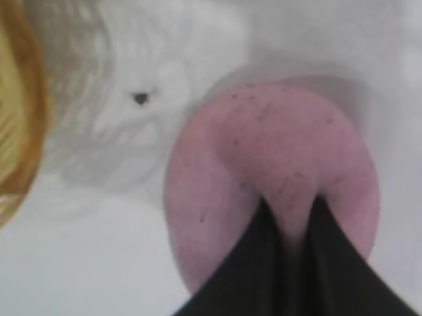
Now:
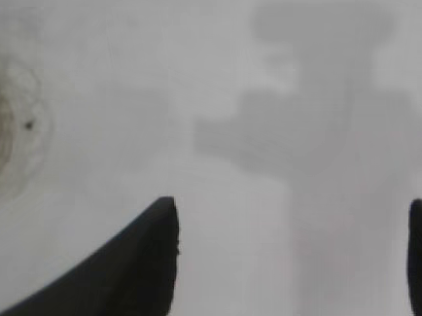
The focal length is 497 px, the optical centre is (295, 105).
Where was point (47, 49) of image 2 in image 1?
out of view
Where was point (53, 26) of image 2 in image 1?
out of view
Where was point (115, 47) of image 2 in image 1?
[326, 3]
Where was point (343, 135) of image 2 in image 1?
out of view
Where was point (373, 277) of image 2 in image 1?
out of view
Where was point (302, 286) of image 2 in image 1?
out of view
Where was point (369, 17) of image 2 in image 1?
out of view
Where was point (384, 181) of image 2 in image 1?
out of view
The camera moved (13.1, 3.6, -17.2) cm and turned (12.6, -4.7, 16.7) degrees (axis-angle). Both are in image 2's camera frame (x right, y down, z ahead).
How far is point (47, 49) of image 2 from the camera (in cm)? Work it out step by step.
In image 1: out of view, so can't triangulate
Depth ≈ 32.0 cm
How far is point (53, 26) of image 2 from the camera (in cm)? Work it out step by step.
In image 1: out of view, so can't triangulate
Depth ≈ 31.9 cm
